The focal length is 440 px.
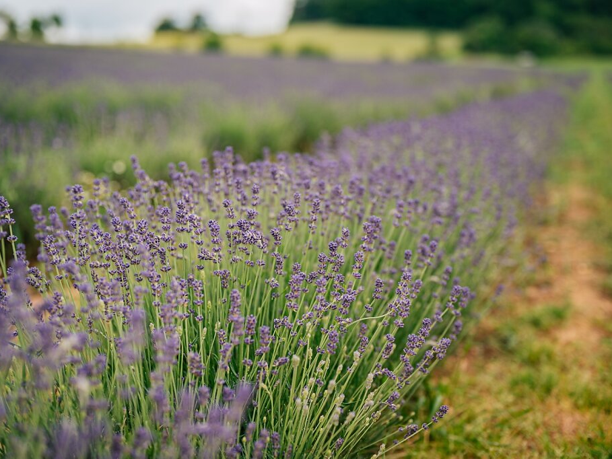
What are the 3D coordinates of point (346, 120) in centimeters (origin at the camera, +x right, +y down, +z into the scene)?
(60, -160, 653)

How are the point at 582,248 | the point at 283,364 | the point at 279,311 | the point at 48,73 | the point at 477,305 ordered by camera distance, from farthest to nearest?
the point at 48,73 > the point at 582,248 > the point at 477,305 > the point at 279,311 > the point at 283,364

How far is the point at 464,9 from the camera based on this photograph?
51.0 metres

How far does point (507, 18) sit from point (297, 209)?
184 ft

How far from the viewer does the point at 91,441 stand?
102cm

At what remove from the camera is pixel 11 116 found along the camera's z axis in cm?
530

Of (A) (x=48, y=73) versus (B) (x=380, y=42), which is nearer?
(A) (x=48, y=73)

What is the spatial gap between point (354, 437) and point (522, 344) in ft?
6.02

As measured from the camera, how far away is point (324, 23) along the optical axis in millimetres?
52937

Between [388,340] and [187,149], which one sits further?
[187,149]

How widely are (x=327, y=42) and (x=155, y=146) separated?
125ft

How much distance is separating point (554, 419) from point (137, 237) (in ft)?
7.03

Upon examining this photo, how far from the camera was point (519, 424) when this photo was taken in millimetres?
2134

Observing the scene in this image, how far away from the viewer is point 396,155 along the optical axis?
3470 mm

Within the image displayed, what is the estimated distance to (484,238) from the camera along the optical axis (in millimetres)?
2868

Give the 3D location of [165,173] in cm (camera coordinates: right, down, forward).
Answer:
(-140, -56, 441)

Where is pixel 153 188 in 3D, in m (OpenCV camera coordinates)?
(-0.74, -0.20, 2.14)

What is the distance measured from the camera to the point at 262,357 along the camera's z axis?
4.28 ft

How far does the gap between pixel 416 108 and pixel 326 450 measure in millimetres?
7098

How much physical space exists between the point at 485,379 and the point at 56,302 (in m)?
2.21

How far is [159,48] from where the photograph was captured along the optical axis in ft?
94.5

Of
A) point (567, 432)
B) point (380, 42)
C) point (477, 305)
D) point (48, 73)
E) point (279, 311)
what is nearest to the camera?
point (279, 311)

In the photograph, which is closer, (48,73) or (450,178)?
(450,178)
